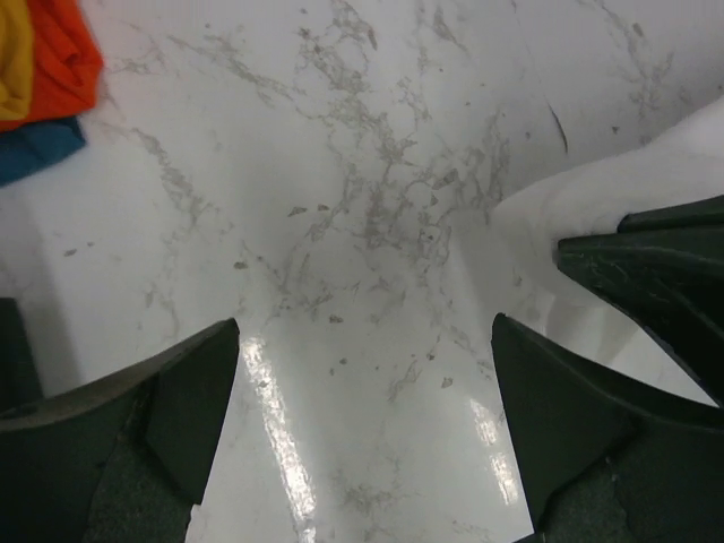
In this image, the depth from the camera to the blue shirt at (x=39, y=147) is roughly 31.3 cm.
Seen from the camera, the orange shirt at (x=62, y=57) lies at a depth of 31.6 cm.
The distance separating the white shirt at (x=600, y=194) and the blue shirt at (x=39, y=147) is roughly 35.9 cm.
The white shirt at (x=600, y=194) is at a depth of 15.3 cm.
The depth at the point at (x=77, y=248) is 33.3 cm.
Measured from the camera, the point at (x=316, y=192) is 35.9 cm away.
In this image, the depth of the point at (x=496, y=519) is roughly 35.4 cm.
